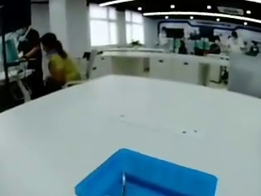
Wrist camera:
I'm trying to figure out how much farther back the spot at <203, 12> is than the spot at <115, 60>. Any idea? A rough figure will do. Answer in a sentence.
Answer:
The range offset of the spot at <203, 12> beyond the spot at <115, 60> is 1.5 m.
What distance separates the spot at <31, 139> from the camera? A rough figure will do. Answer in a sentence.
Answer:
The camera is separated from the spot at <31, 139> by 0.4 m.
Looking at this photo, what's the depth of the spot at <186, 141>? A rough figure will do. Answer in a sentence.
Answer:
The camera is separated from the spot at <186, 141> by 0.4 m.
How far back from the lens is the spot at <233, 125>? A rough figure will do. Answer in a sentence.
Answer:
The camera is separated from the spot at <233, 125> by 0.5 m.
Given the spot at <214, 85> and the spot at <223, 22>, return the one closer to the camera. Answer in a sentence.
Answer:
In the depth comparison of the spot at <214, 85> and the spot at <223, 22>, the closer one is the spot at <214, 85>.
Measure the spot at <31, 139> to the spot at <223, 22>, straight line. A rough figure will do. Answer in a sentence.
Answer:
The distance from the spot at <31, 139> to the spot at <223, 22> is 5.8 m.
